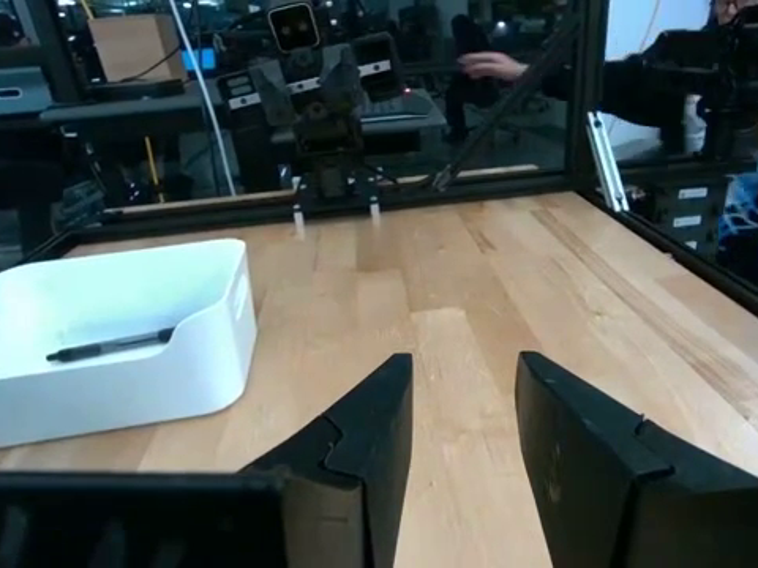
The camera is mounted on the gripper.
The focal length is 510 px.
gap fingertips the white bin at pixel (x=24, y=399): 339 millimetres
